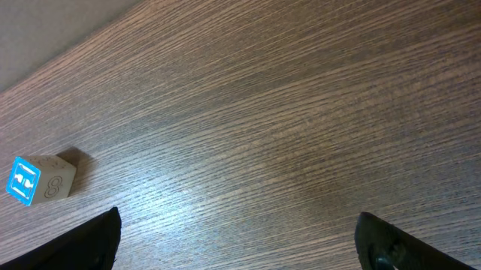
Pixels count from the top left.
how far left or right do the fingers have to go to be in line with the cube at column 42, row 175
left 144 millimeters
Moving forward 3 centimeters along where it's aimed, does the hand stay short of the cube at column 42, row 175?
yes
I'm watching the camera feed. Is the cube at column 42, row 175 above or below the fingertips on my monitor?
above
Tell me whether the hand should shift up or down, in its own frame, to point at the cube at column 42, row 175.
down
